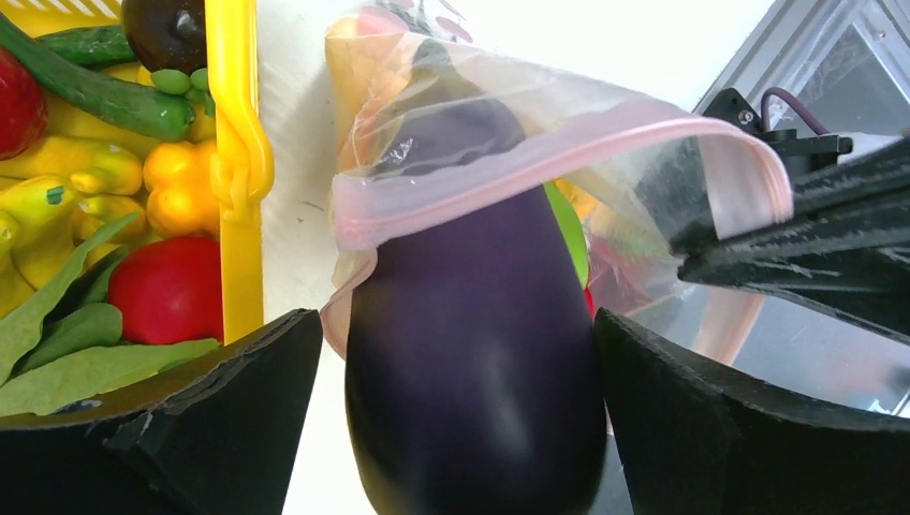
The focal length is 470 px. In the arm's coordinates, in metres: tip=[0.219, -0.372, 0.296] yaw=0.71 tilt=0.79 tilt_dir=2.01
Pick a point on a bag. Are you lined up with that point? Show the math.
Bag: pixel (693, 179)
Where the gripper would land if lowered straight down: (453, 322)
Gap right in the picture ≈ 0.042 m
Gap up in the picture ≈ 0.043 m
Picture right, in the arm's axes = (cos(yaw), sin(yaw)) = (cos(0.71), sin(0.71)) = (0.758, 0.652)
Picture up, in the arm's axes = (-sin(yaw), cos(yaw)) = (-0.652, 0.758)
Move = gap right × picture right + gap up × picture up = 0.042 × (0.758, 0.652) + 0.043 × (-0.652, 0.758) = (0.004, 0.060) m
Goal = tip + move = (0.219, -0.372) + (0.004, 0.060) = (0.223, -0.312) m
Length of the move = √(0.004² + 0.060²) = 0.060 m
Lined up (within 0.02 m)? 0.060 ≥ 0.02, so no
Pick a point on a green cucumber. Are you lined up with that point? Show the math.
Green cucumber: pixel (128, 104)
Where the gripper would land if lowered straight down: (453, 322)
Gap right in the picture ≈ -0.152 m
Gap up in the picture ≈ 0.098 m
Picture right, in the arm's axes = (cos(yaw), sin(yaw)) = (cos(0.71), sin(0.71)) = (0.758, 0.652)
Picture up, in the arm's axes = (-sin(yaw), cos(yaw)) = (-0.652, 0.758)
Move = gap right × picture right + gap up × picture up = -0.152 × (0.758, 0.652) + 0.098 × (-0.652, 0.758) = (-0.179, -0.025) m
Goal = tip + move = (0.219, -0.372) + (-0.179, -0.025) = (0.040, -0.397) m
Length of the move = √((-0.179)² + (-0.025)²) = 0.181 m
Lined up (within 0.02 m)? 0.181 ≥ 0.02, so no
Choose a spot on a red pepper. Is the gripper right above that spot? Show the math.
Red pepper: pixel (24, 104)
Where the gripper would land if lowered straight down: (453, 322)
Gap right in the picture ≈ -0.210 m
Gap up in the picture ≈ 0.098 m
Picture right, in the arm's axes = (cos(yaw), sin(yaw)) = (cos(0.71), sin(0.71)) = (0.758, 0.652)
Picture up, in the arm's axes = (-sin(yaw), cos(yaw)) = (-0.652, 0.758)
Move = gap right × picture right + gap up × picture up = -0.210 × (0.758, 0.652) + 0.098 × (-0.652, 0.758) = (-0.223, -0.063) m
Goal = tip + move = (0.219, -0.372) + (-0.223, -0.063) = (-0.004, -0.435) m
Length of the move = √((-0.223)² + (-0.063)²) = 0.232 m
Lined up (within 0.02 m)? 0.232 ≥ 0.02, so no
